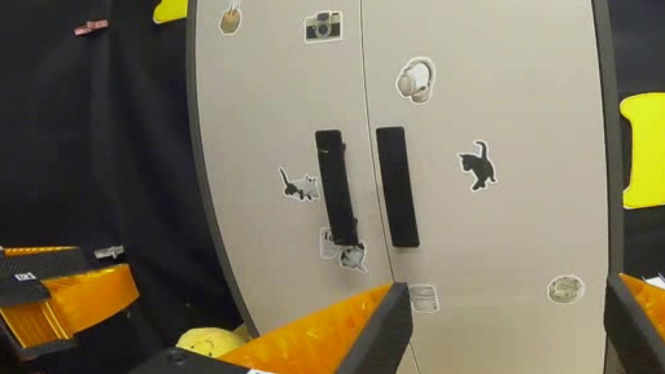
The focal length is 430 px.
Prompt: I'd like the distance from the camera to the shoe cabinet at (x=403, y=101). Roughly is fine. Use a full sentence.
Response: From where the picture was taken, the shoe cabinet at (x=403, y=101) is about 422 millimetres away.

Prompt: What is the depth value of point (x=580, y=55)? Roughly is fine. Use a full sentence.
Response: In this image, the depth of point (x=580, y=55) is roughly 345 millimetres.

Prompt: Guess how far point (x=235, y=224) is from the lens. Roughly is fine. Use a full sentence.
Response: Looking through the camera, point (x=235, y=224) is about 542 millimetres away.

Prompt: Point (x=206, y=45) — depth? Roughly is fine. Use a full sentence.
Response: From the lens, point (x=206, y=45) is about 493 millimetres away.

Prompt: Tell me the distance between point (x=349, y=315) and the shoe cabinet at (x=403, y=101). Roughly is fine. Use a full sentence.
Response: Between point (x=349, y=315) and the shoe cabinet at (x=403, y=101), the distance is 326 millimetres.

